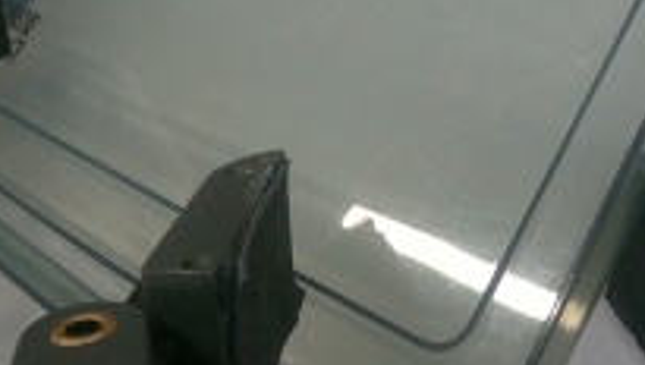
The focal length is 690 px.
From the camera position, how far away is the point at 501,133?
0.121 metres

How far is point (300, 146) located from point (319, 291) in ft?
0.107

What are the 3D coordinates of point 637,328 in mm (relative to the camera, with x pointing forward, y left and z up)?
(89, -44, -20)

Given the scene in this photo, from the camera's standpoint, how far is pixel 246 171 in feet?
0.322

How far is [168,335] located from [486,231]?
0.205 feet

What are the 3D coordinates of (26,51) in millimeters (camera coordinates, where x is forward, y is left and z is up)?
(223, 89, 39)

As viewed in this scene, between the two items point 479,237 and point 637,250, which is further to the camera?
point 479,237

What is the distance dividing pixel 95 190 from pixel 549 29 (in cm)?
11.7

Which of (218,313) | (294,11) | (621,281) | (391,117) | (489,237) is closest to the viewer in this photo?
(218,313)

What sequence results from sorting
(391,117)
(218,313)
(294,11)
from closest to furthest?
(218,313) < (391,117) < (294,11)

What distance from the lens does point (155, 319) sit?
0.072 meters

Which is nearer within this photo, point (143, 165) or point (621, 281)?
point (621, 281)

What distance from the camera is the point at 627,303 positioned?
0.296ft

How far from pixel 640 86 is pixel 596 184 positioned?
2.2 centimetres

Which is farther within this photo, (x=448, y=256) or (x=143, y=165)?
(x=143, y=165)

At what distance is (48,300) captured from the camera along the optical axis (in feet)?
0.321

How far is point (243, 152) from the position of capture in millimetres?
155

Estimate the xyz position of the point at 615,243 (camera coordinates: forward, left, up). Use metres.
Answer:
(0.092, -0.042, -0.009)

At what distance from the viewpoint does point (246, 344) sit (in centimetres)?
7.7

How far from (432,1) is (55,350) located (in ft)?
0.336

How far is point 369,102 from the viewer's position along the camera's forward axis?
14.1cm

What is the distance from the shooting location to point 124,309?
0.239 ft

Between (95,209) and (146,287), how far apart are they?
0.111 m
